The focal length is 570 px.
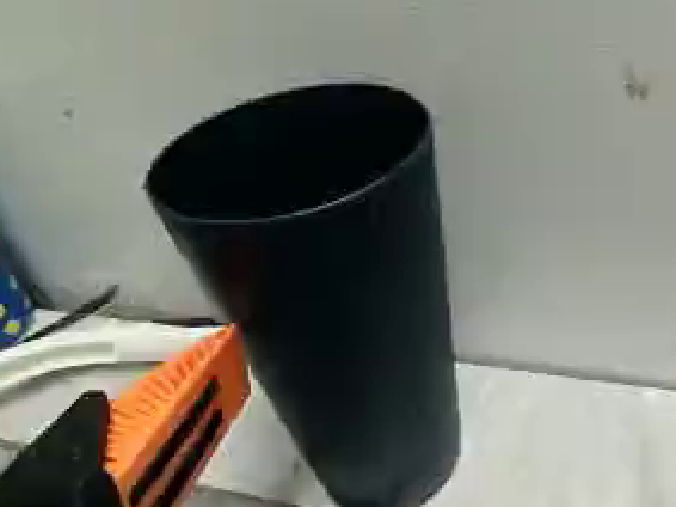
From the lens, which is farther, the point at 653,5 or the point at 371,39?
the point at 371,39

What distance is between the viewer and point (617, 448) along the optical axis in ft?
0.84

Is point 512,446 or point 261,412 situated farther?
point 261,412

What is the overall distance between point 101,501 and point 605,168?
0.623 feet

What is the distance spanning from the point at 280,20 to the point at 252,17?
0.01 metres

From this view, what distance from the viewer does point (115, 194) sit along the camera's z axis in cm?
34.9

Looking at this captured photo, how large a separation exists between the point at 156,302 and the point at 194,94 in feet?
0.54

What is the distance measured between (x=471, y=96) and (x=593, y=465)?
6.97 inches

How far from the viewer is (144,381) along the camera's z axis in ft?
0.54

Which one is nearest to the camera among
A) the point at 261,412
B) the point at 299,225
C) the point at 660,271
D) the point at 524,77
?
the point at 299,225

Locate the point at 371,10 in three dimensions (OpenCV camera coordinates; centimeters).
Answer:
(1.3, -9.2, 21.2)

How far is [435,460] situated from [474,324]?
0.244 feet

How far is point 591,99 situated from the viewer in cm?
19.5

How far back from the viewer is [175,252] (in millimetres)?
357

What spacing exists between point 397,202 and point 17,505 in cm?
10.4

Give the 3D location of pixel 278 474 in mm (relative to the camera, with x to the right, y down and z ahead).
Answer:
(-26, 105, 294)

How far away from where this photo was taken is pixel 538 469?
0.848ft

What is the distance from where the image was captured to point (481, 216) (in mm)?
250

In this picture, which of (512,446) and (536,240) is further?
(512,446)

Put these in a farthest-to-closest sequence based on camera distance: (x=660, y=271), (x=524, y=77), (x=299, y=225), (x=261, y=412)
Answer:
(x=261, y=412) → (x=660, y=271) → (x=524, y=77) → (x=299, y=225)

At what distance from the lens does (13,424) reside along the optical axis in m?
0.36

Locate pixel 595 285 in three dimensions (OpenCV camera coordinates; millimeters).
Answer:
(118, 16, 247)

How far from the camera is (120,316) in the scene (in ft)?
1.31
